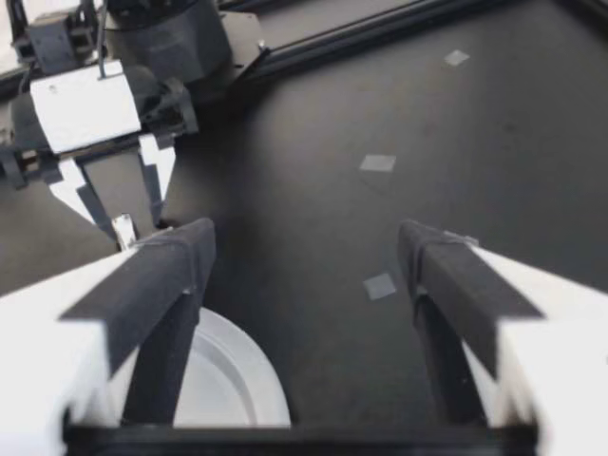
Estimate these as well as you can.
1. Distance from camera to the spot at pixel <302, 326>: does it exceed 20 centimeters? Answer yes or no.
yes
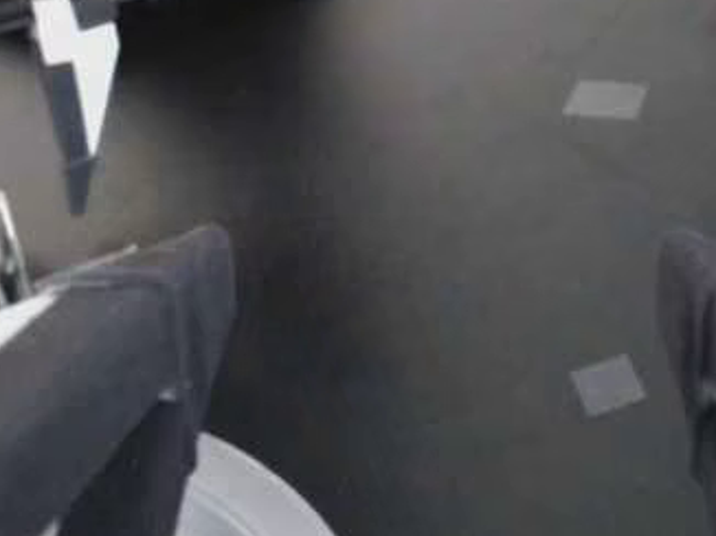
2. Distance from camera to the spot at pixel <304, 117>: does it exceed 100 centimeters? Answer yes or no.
no
